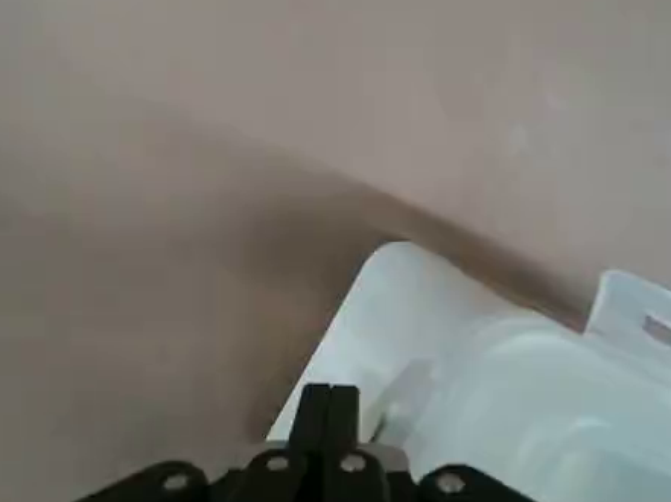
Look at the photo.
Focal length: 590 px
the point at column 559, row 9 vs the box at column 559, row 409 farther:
point at column 559, row 9
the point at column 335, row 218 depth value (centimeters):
25
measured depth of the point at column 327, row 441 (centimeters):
12
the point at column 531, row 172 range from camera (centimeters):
26
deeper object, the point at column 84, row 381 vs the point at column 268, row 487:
point at column 84, row 381
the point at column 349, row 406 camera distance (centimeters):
14
